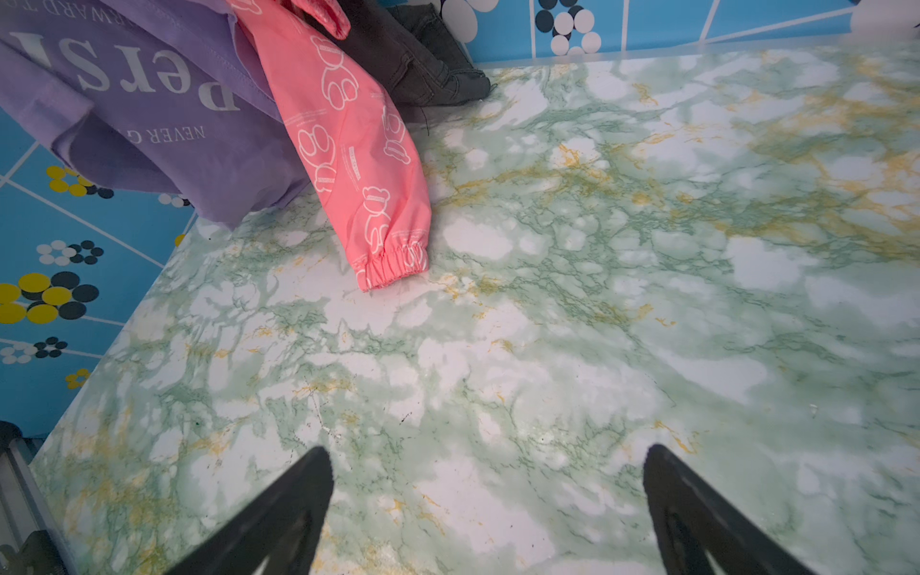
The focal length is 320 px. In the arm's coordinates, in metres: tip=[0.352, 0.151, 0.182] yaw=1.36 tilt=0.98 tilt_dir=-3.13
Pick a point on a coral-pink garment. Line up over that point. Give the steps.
Coral-pink garment: at (346, 128)
Where the gripper would land: (548, 458)
Error right in the image ~ -0.152 m
Error up in the image ~ 0.262 m
Image right, in the arm's axes = (cos(yaw), sin(yaw)) = (cos(1.36), sin(1.36)) = (0.209, 0.978)
Image up, in the arm's axes = (-sin(yaw), cos(yaw)) = (-0.978, 0.209)
Move = error right * image right + error up * image up = -0.152 * (0.209, 0.978) + 0.262 * (-0.978, 0.209) = (-0.288, -0.094) m
New position = tip + move = (0.352, 0.151) + (-0.288, -0.094) = (0.064, 0.057) m
Length of the move = sqrt((-0.288)**2 + (-0.094)**2) = 0.303 m
Already lined up (within 0.02 m)? 0.303 >= 0.02, so no
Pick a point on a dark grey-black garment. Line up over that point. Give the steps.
Dark grey-black garment: at (400, 42)
Where the gripper would land: (548, 458)
Error right in the image ~ -0.113 m
Error up in the image ~ 0.385 m
Image right, in the arm's axes = (cos(yaw), sin(yaw)) = (cos(1.36), sin(1.36)) = (0.209, 0.978)
Image up, in the arm's axes = (-sin(yaw), cos(yaw)) = (-0.978, 0.209)
Move = error right * image right + error up * image up = -0.113 * (0.209, 0.978) + 0.385 * (-0.978, 0.209) = (-0.400, -0.030) m
New position = tip + move = (0.352, 0.151) + (-0.400, -0.030) = (-0.048, 0.121) m
Length of the move = sqrt((-0.400)**2 + (-0.030)**2) = 0.401 m
Already lined up (within 0.02 m)? 0.401 >= 0.02, so no
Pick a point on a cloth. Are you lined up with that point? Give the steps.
Cloth: at (139, 120)
Where the gripper would land: (548, 458)
Error right in the image ~ -0.331 m
Error up in the image ~ 0.262 m
Image right, in the arm's axes = (cos(yaw), sin(yaw)) = (cos(1.36), sin(1.36)) = (0.209, 0.978)
Image up, in the arm's axes = (-sin(yaw), cos(yaw)) = (-0.978, 0.209)
Move = error right * image right + error up * image up = -0.331 * (0.209, 0.978) + 0.262 * (-0.978, 0.209) = (-0.325, -0.269) m
New position = tip + move = (0.352, 0.151) + (-0.325, -0.269) = (0.027, -0.118) m
Length of the move = sqrt((-0.325)**2 + (-0.269)**2) = 0.422 m
Lined up (within 0.02 m)? 0.422 >= 0.02, so no
